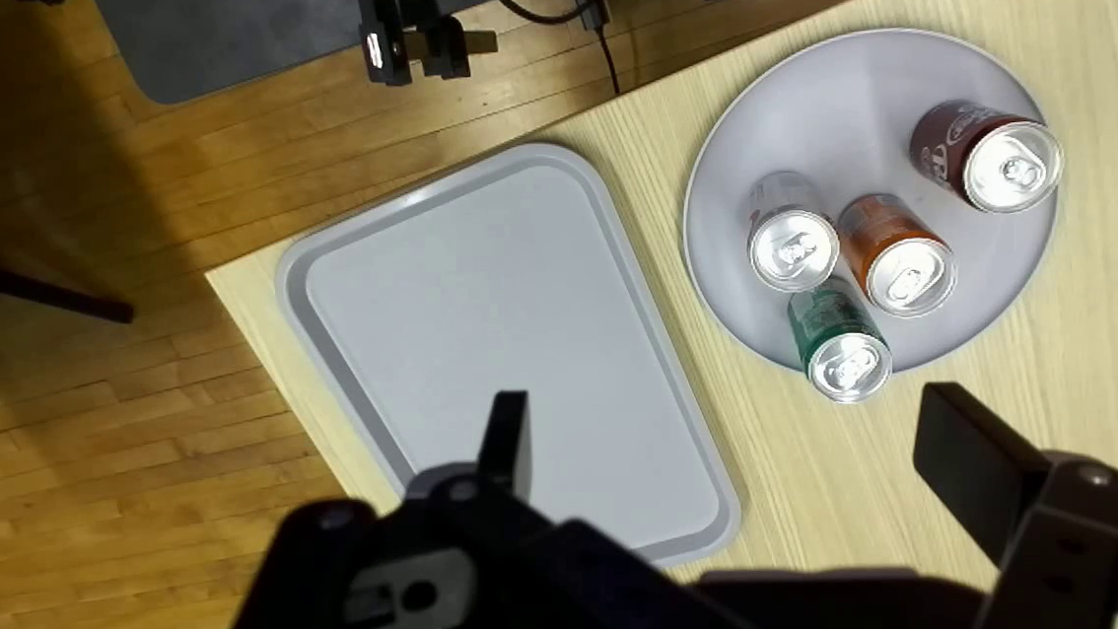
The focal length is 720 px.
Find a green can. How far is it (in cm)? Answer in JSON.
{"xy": [843, 350], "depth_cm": 48.3}
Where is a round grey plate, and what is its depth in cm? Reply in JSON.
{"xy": [821, 118], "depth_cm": 51.8}
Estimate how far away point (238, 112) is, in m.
1.321
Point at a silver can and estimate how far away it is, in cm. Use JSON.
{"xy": [795, 246], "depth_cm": 45.7}
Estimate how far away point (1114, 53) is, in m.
0.481
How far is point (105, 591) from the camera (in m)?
1.911
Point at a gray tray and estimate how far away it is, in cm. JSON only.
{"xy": [466, 294], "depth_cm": 61.1}
